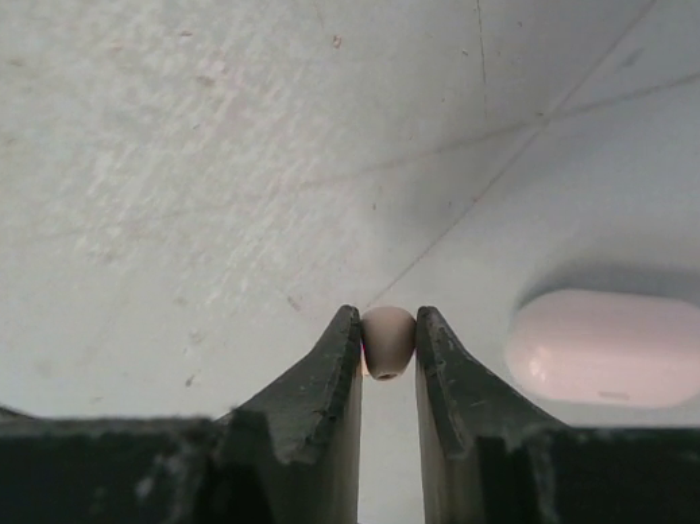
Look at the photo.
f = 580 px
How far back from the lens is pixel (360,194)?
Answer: Roughly 15.9 centimetres.
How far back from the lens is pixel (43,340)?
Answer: Roughly 20.5 centimetres.
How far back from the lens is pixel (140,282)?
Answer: Roughly 18.5 centimetres.
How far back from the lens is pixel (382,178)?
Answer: Roughly 15.5 centimetres.
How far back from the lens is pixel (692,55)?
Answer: Roughly 12.7 centimetres.
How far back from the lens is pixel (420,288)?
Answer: Roughly 18.1 centimetres.
